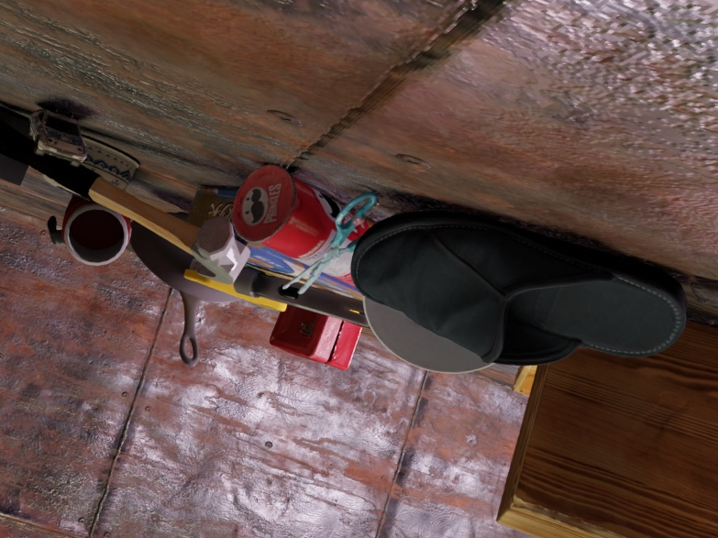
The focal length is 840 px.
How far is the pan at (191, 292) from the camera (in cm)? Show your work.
Opposite edges: (133, 220), (196, 362)
Real span parallel to the image plane ≈ 21.4 cm
Span in pixels = √((196 - 133)² + (362 - 220)²) = 155 px
Depth = focal length · real span / span in pixels = 840 · 21.4 / 155 = 116.0 cm
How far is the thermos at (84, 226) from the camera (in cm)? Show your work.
Opposite edges: (50, 218), (123, 253)
Real span parallel to the image plane ≈ 10.6 cm
Span in pixels = √((123 - 50)² + (253 - 218)²) = 81 px
Depth = focal length · real span / span in pixels = 840 · 10.6 / 81 = 109.9 cm
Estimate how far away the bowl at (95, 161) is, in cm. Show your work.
Opposite edges: (41, 176), (133, 178)
Real span parallel to the image plane ≈ 10.8 cm
Span in pixels = √((133 - 41)² + (178 - 176)²) = 92 px
Depth = focal length · real span / span in pixels = 840 · 10.8 / 92 = 98.6 cm
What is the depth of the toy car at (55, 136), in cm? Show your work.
Opposite edges: (30, 136), (82, 137)
Real span parallel to the image plane ≈ 5.1 cm
Span in pixels = √((82 - 30)² + (137 - 136)²) = 52 px
Depth = focal length · real span / span in pixels = 840 · 5.1 / 52 = 82.4 cm
